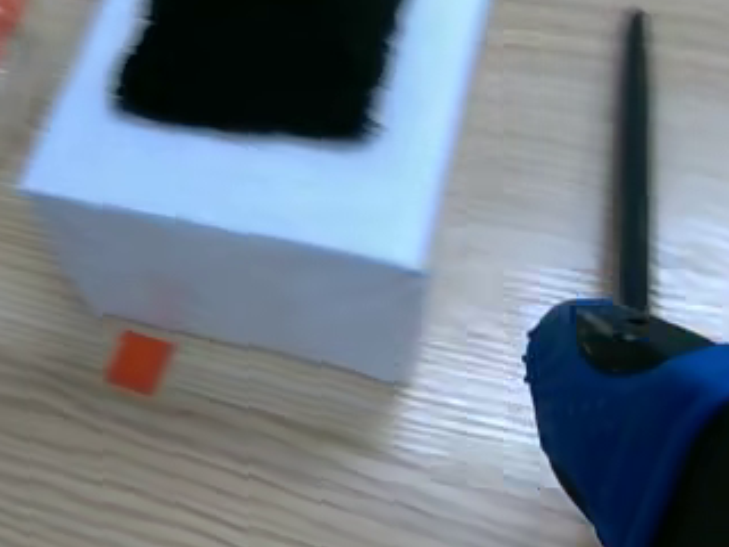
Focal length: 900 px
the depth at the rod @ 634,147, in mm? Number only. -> 323
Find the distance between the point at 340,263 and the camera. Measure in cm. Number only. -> 22.5
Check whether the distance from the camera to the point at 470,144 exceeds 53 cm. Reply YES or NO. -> NO.
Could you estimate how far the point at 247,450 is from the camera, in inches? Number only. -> 11.0
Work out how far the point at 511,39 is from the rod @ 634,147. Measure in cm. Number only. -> 6.6
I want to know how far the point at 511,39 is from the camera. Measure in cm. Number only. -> 35.2
